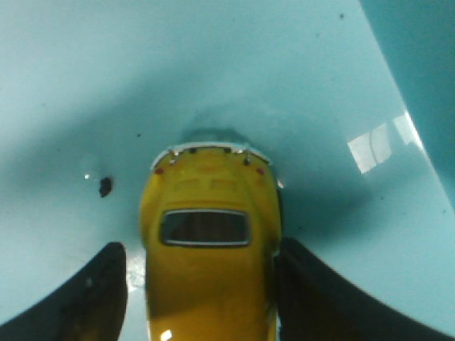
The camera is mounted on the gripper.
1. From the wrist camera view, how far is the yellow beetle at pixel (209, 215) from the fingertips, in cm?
around 2.4 cm
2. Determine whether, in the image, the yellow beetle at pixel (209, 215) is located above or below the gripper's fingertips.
above
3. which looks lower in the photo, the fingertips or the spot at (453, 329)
the spot at (453, 329)
